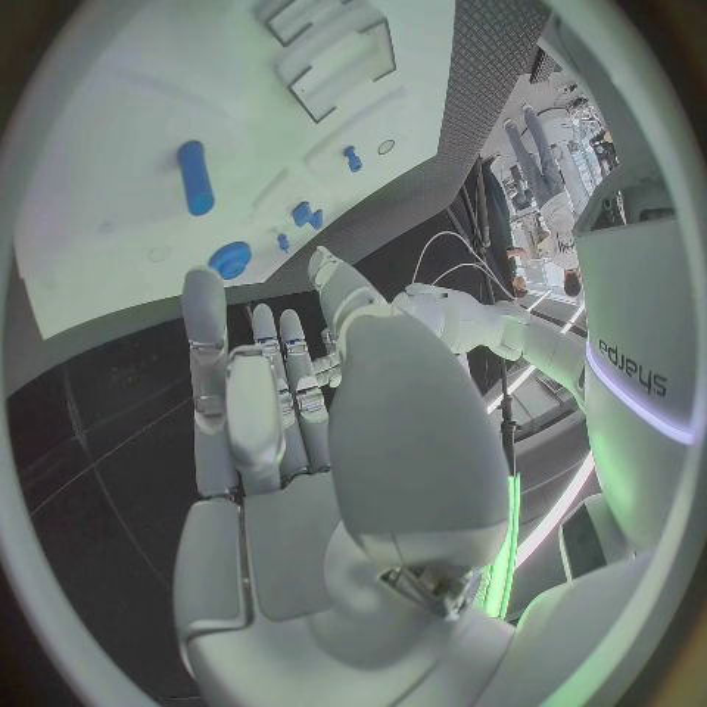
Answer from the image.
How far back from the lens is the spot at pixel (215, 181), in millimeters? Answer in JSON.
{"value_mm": 121}
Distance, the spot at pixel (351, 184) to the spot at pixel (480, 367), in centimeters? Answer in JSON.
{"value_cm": 130.1}
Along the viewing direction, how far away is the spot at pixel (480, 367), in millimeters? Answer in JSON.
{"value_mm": 1152}
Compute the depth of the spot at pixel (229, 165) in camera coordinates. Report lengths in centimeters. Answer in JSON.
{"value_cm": 11.5}
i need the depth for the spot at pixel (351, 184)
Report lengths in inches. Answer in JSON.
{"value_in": 9.2}
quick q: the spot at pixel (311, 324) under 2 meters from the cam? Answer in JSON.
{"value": true}
